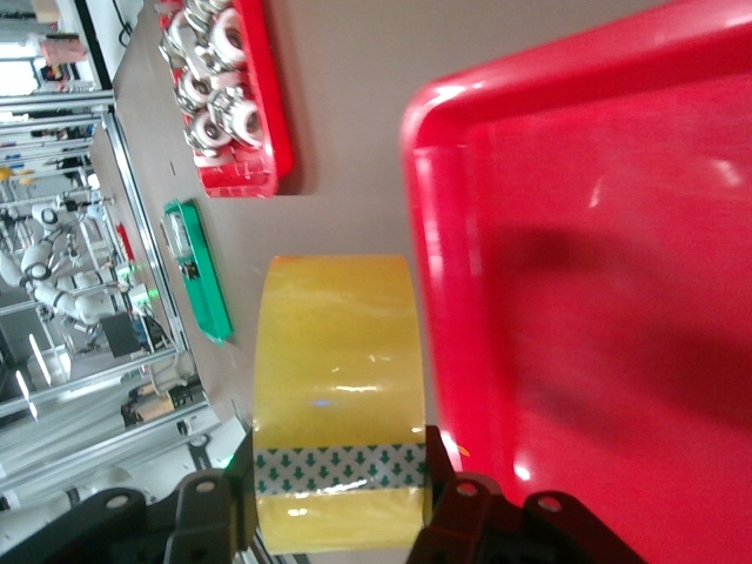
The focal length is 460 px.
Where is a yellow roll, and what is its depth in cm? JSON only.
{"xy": [338, 401], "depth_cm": 13.7}
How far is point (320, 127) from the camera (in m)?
0.399
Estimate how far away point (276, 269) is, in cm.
16.0
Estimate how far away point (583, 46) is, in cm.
16.2
